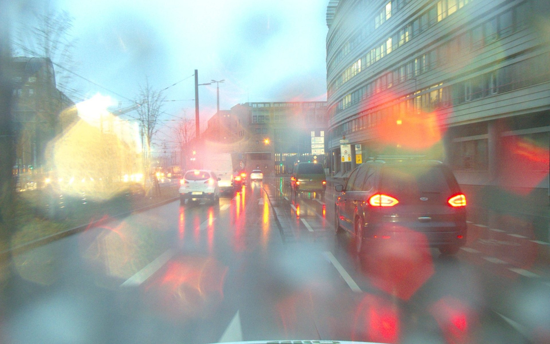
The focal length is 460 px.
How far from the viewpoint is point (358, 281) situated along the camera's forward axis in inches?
281

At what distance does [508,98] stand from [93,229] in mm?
25468

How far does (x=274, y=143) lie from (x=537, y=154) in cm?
5446

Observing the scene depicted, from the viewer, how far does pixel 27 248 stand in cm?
862

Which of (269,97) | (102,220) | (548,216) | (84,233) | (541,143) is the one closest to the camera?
(84,233)

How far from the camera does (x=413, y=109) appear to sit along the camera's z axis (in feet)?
120

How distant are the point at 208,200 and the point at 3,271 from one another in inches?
565

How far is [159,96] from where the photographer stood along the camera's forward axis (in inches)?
964

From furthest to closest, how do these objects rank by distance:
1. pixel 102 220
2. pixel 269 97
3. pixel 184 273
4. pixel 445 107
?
pixel 269 97, pixel 445 107, pixel 102 220, pixel 184 273

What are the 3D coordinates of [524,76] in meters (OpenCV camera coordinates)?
(14.32, -5.18, 27.09)

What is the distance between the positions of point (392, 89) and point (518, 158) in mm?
17831

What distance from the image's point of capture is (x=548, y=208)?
1716 centimetres

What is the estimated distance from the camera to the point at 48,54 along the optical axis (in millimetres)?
12867

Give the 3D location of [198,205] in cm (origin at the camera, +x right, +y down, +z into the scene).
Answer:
(-381, 162, 2185)

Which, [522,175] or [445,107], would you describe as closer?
[522,175]

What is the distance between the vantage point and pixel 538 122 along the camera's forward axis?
27.8 meters

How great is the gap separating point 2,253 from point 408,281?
273 inches

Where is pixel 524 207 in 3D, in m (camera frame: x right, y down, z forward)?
(9.47, 1.43, 17.89)

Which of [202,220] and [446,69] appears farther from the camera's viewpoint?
[446,69]

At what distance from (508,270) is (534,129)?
78.7 feet

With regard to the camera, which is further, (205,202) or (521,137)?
(521,137)

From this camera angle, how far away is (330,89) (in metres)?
78.3

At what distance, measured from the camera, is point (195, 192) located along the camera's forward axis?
2195 cm
